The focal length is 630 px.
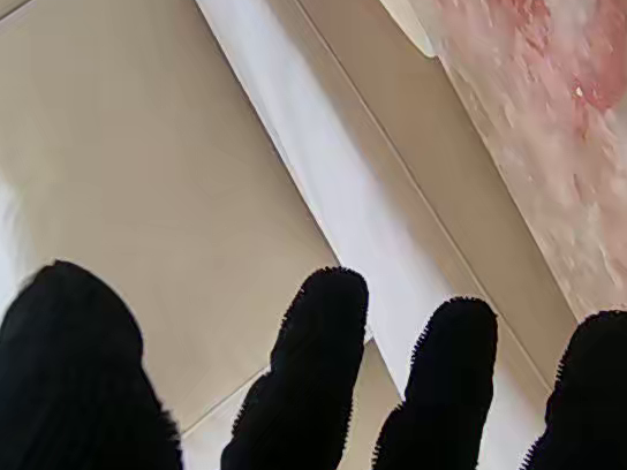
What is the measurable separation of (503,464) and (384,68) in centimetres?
31.1

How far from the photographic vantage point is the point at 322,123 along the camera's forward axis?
0.486m

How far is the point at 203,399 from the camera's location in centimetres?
42.4

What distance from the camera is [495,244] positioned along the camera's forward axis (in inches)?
17.76

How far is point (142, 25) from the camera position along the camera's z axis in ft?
1.798

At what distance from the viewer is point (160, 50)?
540mm

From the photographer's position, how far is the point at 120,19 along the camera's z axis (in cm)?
55.0

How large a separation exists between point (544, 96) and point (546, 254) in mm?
114

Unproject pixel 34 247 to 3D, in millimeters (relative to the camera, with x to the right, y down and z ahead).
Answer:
(-207, 10, 474)

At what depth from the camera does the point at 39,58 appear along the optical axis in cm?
53.8

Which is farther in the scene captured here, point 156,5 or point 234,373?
point 156,5

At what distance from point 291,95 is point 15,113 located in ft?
0.736

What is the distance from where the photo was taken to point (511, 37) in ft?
1.110

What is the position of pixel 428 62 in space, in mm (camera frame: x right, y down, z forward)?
(92, -136, 510)

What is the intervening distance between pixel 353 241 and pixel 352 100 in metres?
0.112

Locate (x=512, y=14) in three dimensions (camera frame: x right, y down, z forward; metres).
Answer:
(0.103, -0.113, 0.329)

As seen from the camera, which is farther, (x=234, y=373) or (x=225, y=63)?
(x=225, y=63)

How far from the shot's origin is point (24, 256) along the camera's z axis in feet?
1.545

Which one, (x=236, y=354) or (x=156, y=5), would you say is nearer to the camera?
(x=236, y=354)

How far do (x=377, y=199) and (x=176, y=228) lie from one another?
151 mm

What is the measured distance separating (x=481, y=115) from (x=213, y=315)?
230 millimetres
